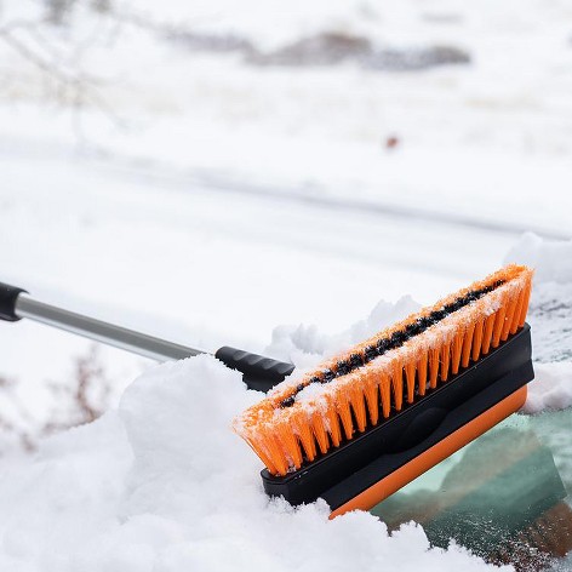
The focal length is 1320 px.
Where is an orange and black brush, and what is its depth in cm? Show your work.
Location: (396, 399)
Opposite edges: (263, 481), (525, 316)
Size in the image = √((525 - 263)² + (481 - 316)²) = 310 px
Actual size ≈ 25.0 cm
Depth = focal length · actual size / size in the image = 1320 · 25.0 / 310 = 106.5 cm
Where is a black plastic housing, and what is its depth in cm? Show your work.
Location: (409, 428)
Opposite edges: (287, 501), (530, 355)
Size in the image = √((530 - 287)² + (501 - 355)²) = 283 px
Actual size ≈ 23.0 cm
Depth = focal length · actual size / size in the image = 1320 · 23.0 / 283 = 107.3 cm
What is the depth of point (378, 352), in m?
1.07
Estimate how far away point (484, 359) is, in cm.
112.1
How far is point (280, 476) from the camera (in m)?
1.02
